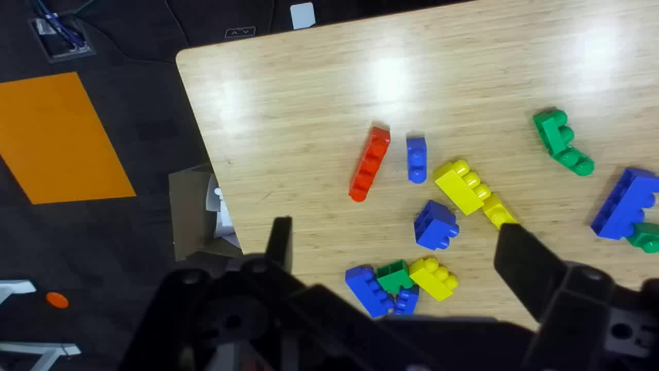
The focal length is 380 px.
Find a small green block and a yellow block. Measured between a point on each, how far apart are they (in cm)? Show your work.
Small green block: at (394, 279), depth ≈ 80.3 cm
Yellow block: at (431, 276), depth ≈ 78.7 cm
Gap in the image plane ≈ 7.4 cm
Depth gap = 80.3 - 78.7 = 1.6 cm
Distance = √(gap in the image plane² + depth gap²) = √(7.4² + 1.6²) = 7.6 cm
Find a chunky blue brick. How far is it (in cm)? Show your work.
Pixel: (435, 227)
Edges: (423, 246), (448, 210)
Apparent size = √((448 - 423)² + (246 - 210)²) = 44 px
True size ≈ 8.1 cm
Distance from the camera = focal length · true size / apparent size = 380 · 8.1 / 44 = 70.0 cm
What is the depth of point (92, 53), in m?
1.620
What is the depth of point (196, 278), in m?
0.106
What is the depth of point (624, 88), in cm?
57.9
